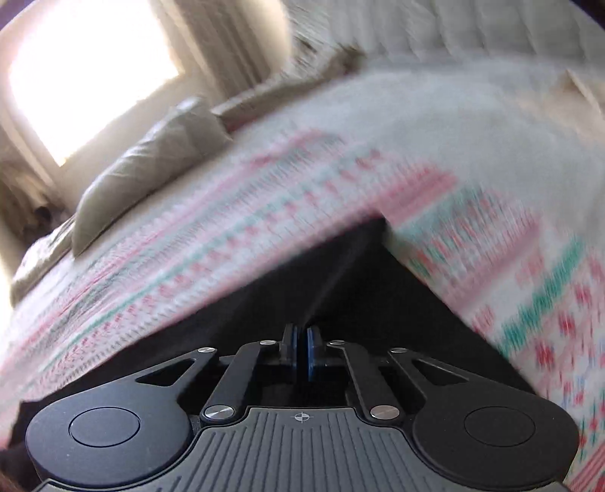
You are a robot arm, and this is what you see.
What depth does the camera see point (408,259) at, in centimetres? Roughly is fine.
20 centimetres.
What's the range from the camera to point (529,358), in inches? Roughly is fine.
4 inches.
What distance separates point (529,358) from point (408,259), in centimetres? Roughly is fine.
11 centimetres.
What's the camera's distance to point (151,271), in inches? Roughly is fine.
15 inches.
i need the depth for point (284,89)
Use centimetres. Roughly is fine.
91 centimetres.
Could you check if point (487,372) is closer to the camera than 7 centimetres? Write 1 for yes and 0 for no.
0
